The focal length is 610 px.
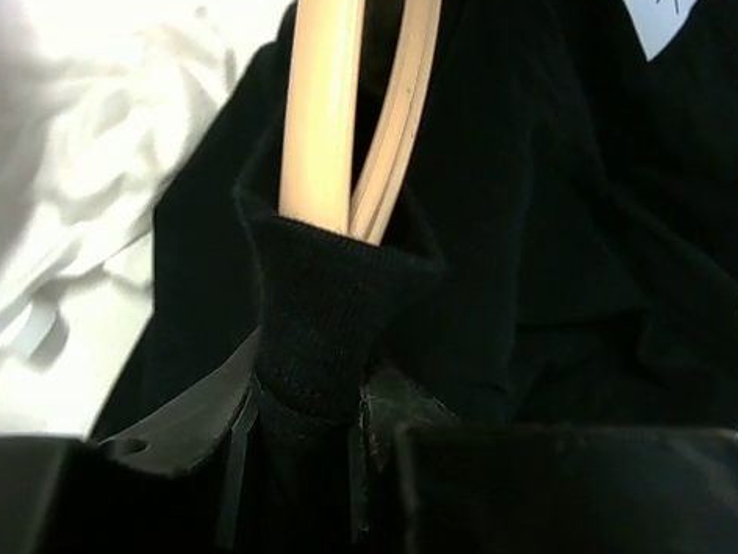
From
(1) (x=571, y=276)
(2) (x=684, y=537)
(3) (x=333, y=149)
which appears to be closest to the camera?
(2) (x=684, y=537)

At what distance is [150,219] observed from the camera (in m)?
0.323

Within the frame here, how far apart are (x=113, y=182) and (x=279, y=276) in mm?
260

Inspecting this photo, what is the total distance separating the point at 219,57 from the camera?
1.122 ft

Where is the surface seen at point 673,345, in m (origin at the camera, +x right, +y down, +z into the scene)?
(0.137, 0.031, 0.283)

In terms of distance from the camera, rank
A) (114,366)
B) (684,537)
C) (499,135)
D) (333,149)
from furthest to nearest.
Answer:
1. (114,366)
2. (499,135)
3. (333,149)
4. (684,537)

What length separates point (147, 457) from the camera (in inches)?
2.67

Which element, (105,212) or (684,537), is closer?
(684,537)

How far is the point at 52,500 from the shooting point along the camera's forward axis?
34mm

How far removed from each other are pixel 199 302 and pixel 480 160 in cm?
14.4

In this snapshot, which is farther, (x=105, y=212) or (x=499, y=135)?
(x=105, y=212)

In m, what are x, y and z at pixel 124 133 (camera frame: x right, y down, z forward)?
(-0.132, -0.077, 0.321)

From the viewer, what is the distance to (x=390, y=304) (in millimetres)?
97

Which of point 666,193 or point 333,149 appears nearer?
point 333,149

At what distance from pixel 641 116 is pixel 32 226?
1.011 ft

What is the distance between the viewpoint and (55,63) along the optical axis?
0.322m

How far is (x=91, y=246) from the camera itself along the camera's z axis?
1.059ft

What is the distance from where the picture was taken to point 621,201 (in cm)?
28.3

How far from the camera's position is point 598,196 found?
280mm

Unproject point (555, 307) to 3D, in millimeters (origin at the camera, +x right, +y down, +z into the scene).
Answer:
(83, 14, 278)

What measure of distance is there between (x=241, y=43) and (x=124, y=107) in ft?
0.261

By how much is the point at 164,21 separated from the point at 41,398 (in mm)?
228
